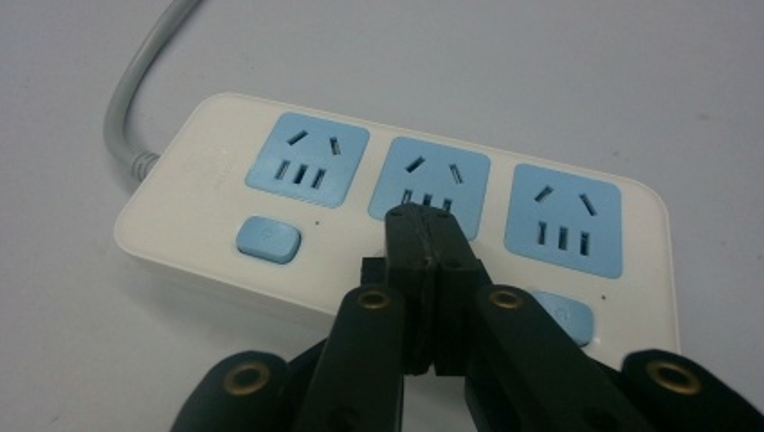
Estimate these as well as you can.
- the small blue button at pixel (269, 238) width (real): 1.1cm
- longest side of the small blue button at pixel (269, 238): 1.8cm
